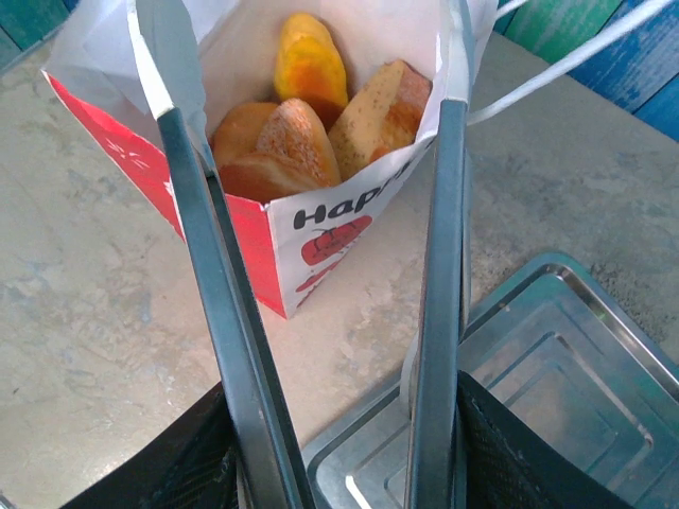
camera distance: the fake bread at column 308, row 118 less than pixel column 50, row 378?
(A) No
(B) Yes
B

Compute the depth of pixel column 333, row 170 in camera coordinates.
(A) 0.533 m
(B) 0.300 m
B

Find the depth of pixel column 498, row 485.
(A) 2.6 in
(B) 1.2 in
A

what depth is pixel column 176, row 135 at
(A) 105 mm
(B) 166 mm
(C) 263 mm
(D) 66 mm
A

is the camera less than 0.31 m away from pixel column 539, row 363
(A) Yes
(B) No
B

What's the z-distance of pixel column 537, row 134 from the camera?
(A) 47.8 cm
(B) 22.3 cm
A

